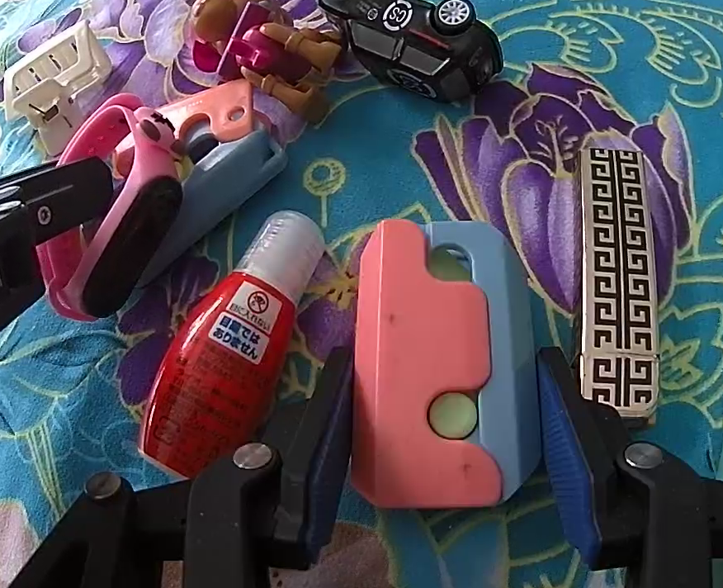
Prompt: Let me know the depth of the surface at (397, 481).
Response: The surface at (397, 481) sits 0.101 metres from the camera.

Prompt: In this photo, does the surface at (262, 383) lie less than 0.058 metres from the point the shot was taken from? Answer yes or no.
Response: No.

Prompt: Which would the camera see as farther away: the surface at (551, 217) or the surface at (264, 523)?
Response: In terms of distance to the camera, between the surface at (551, 217) and the surface at (264, 523) the larger belongs to the surface at (551, 217).

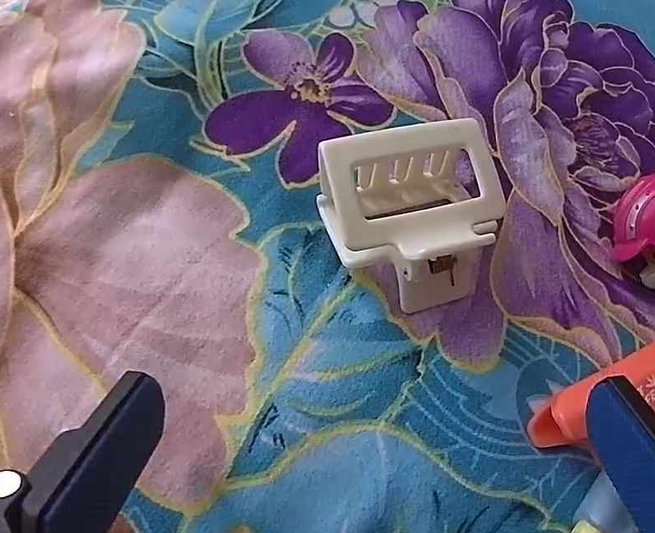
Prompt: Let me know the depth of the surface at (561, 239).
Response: The surface at (561, 239) sits 0.164 metres from the camera.

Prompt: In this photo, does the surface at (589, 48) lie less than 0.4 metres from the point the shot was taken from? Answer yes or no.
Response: Yes.

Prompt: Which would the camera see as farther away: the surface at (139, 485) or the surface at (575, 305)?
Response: In terms of distance to the camera, between the surface at (139, 485) and the surface at (575, 305) the larger belongs to the surface at (575, 305).

